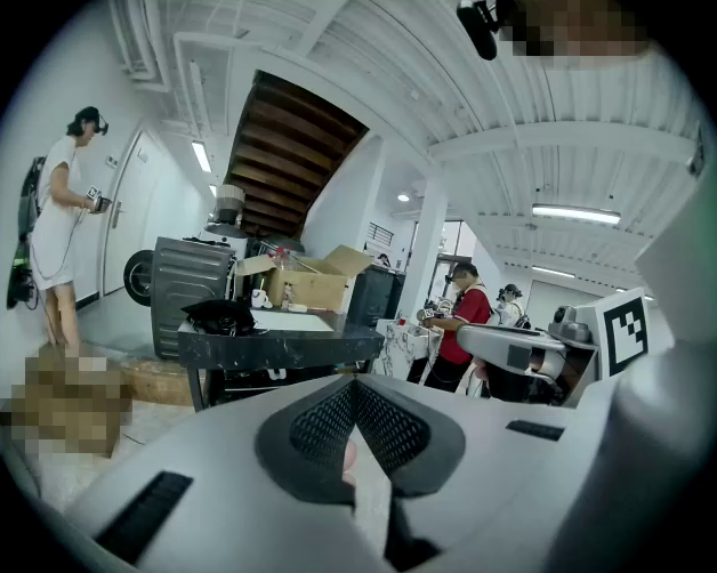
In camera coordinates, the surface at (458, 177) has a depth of 84.7 inches.
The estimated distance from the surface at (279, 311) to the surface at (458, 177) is 115.6 inches.
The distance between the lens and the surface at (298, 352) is 28.0 inches.
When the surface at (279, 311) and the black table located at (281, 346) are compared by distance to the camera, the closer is the black table located at (281, 346).
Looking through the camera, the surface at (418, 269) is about 80.5 inches away.
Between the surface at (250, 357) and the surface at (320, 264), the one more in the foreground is the surface at (250, 357).
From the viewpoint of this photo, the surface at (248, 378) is 36.6 inches away.
